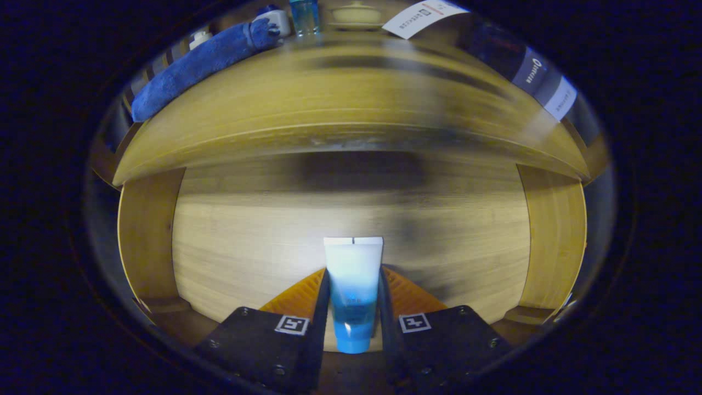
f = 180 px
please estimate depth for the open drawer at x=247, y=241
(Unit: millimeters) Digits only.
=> 142
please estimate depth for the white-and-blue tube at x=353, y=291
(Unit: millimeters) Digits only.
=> 115
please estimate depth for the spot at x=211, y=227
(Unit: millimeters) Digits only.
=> 145
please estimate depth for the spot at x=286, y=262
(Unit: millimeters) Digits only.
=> 139
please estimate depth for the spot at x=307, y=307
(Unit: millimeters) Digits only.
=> 79
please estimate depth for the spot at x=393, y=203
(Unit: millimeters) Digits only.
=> 151
